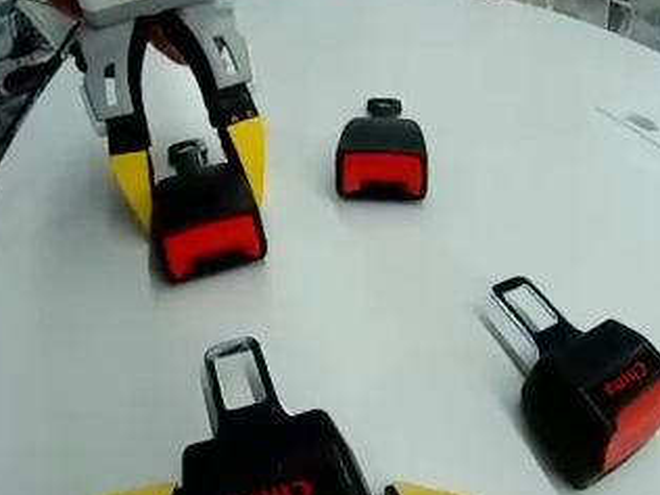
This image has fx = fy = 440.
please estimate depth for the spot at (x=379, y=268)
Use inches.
Approximately 8.1 in.
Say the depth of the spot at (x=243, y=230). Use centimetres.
Roughly 19.9 cm from the viewpoint.
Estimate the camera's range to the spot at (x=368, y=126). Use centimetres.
It's roughly 25.9 cm from the lens.
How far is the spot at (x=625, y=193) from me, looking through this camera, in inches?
Somewhere near 10.2 in.
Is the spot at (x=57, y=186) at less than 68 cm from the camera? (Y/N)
Y
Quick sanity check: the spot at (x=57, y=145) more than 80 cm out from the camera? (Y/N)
N
